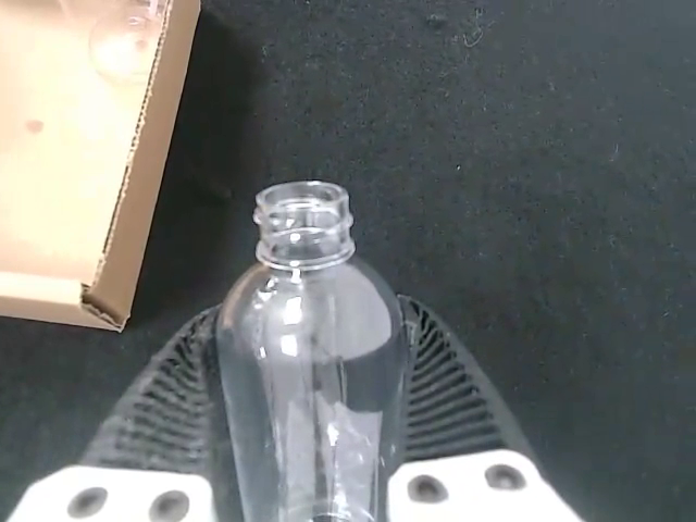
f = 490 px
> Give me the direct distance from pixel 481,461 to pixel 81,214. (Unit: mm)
Around 178 mm
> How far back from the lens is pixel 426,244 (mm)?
Around 216 mm
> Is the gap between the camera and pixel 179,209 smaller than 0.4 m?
Yes
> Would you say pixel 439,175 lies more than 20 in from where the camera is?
No
